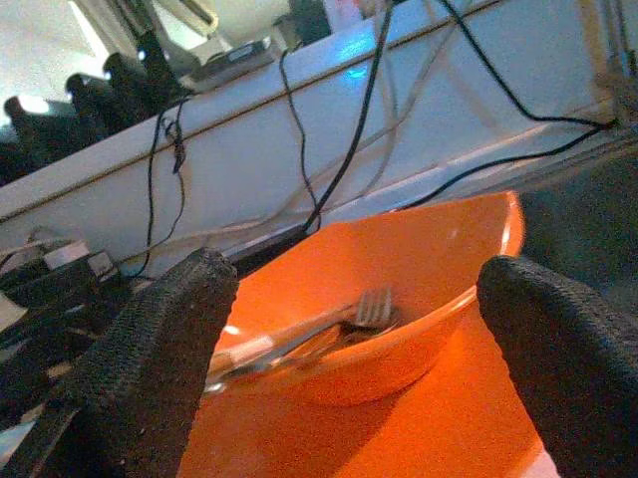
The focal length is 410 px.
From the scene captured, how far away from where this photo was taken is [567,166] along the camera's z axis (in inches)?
17.63

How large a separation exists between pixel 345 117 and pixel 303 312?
11.41 inches

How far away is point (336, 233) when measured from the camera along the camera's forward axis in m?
0.32

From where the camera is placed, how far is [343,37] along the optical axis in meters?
0.47

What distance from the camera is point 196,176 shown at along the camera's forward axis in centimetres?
53.5

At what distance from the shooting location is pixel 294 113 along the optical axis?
1.644 feet

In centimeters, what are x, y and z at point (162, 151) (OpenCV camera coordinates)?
(-21.3, -11.5, 53.3)

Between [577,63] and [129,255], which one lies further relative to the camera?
[129,255]

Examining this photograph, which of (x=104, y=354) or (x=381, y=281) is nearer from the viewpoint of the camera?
(x=104, y=354)

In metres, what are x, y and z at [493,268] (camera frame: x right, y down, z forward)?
(0.040, 0.007, 0.094)

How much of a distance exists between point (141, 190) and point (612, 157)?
1.887ft

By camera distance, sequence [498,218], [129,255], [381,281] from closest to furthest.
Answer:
[498,218] < [381,281] < [129,255]

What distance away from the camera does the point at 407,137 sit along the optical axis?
51.7cm

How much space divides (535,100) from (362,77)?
0.707 ft

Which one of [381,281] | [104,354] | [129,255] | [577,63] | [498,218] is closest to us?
[104,354]

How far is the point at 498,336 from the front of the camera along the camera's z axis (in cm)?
9.3

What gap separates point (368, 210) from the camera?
1.760 ft

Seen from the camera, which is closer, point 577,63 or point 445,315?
point 445,315

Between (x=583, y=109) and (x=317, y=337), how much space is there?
1.580 ft

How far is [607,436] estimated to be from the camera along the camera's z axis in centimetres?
6.0

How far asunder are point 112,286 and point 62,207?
14.9cm

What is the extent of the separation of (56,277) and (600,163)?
641mm

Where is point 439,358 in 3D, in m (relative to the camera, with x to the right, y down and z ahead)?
(0.059, 0.062, 0.205)
